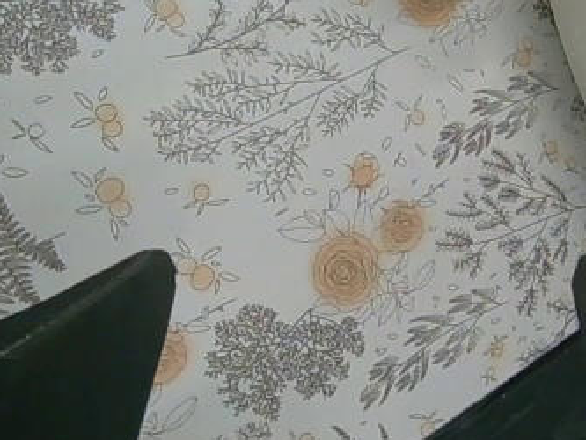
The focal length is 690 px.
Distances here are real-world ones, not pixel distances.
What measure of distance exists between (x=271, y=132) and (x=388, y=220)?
0.08 meters

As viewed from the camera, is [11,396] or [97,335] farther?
[97,335]

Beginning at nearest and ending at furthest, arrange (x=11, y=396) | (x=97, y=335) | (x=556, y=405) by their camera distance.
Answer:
(x=11, y=396) → (x=97, y=335) → (x=556, y=405)

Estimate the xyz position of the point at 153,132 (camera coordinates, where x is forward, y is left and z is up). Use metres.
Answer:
(0.345, 0.067, 0.043)

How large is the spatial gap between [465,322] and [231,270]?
144 millimetres

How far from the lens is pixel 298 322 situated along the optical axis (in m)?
0.37

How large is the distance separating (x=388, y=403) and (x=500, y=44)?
0.23 m

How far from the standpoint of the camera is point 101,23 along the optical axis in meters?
0.34

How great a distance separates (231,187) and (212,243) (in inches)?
1.17

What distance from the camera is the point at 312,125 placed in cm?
37.2

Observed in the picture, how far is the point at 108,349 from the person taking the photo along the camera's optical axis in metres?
0.12

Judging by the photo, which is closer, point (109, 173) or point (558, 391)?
point (109, 173)

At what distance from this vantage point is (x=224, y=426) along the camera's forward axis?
35.4cm

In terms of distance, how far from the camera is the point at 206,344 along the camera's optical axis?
0.35m

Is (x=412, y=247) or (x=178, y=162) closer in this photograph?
(x=178, y=162)

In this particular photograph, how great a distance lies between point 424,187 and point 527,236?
3.12 inches

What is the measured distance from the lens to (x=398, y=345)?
1.269ft

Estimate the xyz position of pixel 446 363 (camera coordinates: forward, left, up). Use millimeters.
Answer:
(397, -89, -83)

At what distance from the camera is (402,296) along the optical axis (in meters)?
0.39

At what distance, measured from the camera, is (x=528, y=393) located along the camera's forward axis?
41.8 centimetres

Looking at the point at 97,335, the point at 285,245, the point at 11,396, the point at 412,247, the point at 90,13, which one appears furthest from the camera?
the point at 412,247

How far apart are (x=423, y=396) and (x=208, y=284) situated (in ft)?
0.46

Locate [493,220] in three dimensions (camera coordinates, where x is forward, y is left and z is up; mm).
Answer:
(411, -122, -1)
